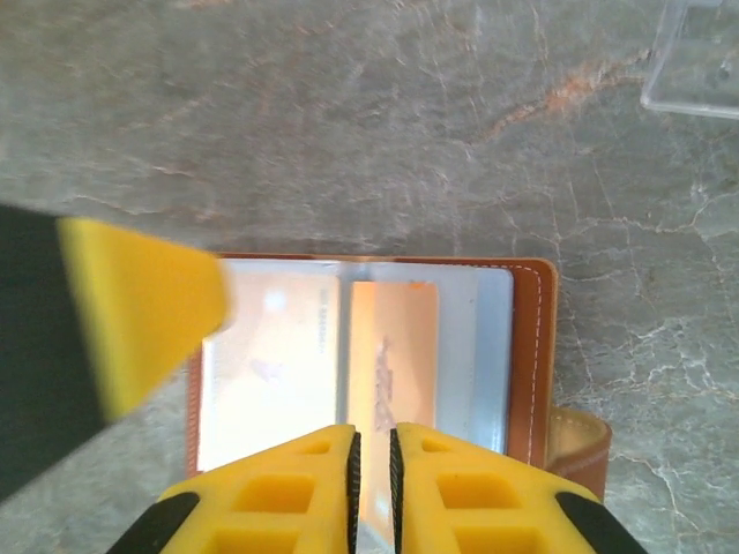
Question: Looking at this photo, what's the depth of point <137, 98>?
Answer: About 0.224 m from the camera.

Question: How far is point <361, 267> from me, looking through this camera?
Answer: Depth: 0.171 m.

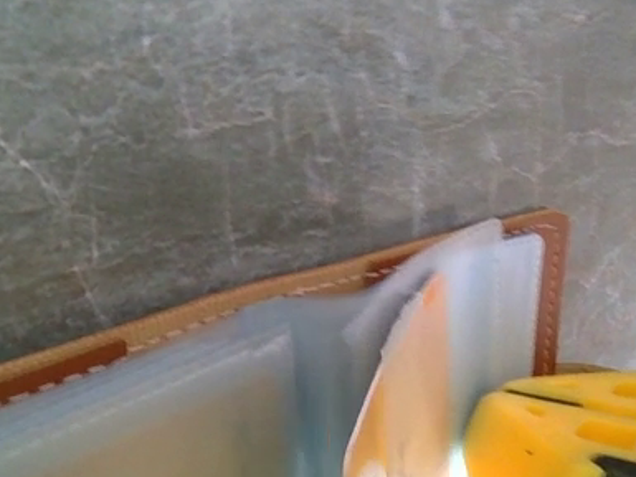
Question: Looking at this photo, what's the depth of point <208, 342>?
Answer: About 0.094 m from the camera.

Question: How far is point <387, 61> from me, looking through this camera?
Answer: Depth: 0.104 m.

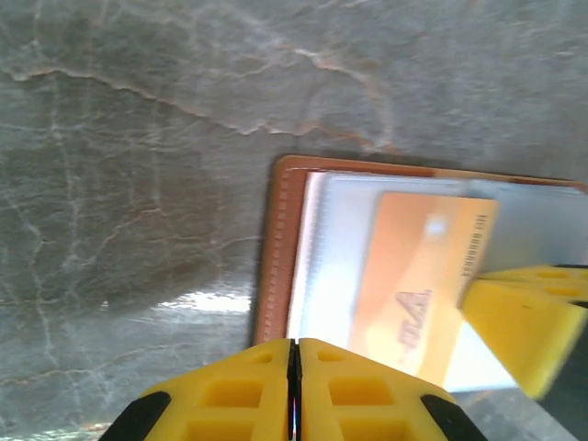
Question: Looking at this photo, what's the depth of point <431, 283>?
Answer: About 0.136 m from the camera.

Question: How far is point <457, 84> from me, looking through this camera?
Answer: Depth: 0.121 m.

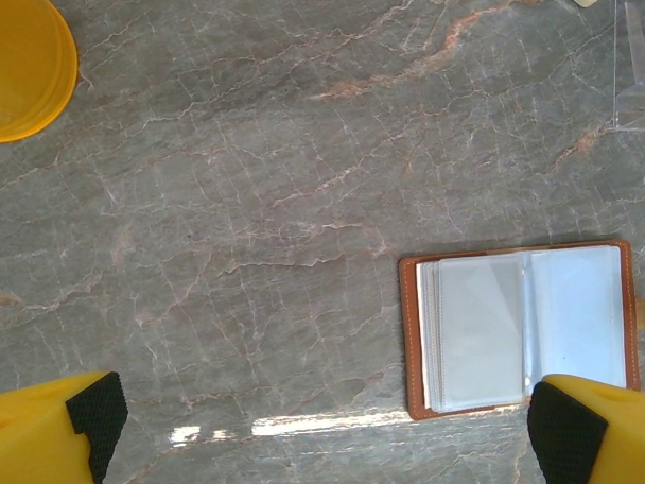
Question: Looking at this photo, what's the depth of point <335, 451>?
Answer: About 0.267 m from the camera.

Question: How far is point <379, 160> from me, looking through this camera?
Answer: Depth: 0.261 m.

